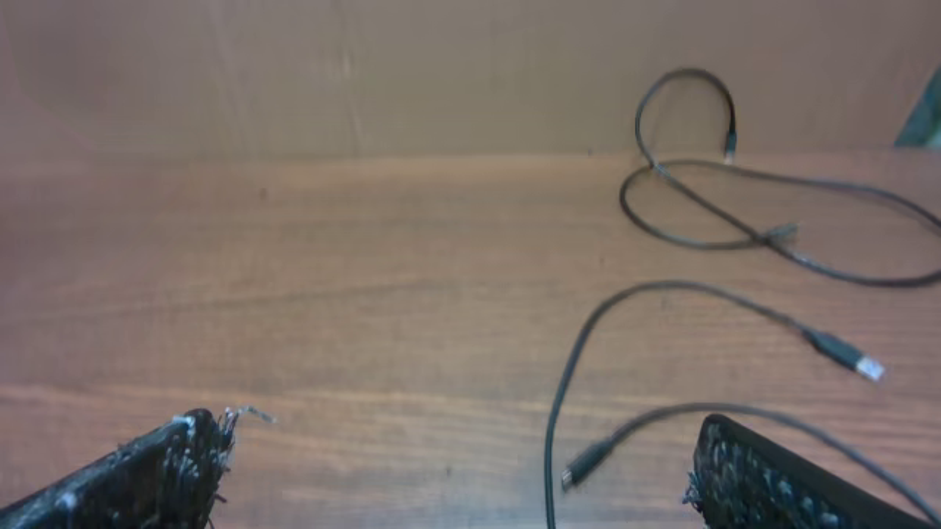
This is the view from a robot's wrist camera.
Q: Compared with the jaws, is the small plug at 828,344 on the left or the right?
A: right
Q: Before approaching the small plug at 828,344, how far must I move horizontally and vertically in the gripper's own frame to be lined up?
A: right by 24.9 cm; down by 11.6 cm
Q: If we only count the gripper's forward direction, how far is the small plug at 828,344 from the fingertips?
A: around 20.3 cm
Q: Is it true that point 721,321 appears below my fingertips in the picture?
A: no
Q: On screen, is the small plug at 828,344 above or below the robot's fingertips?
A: above
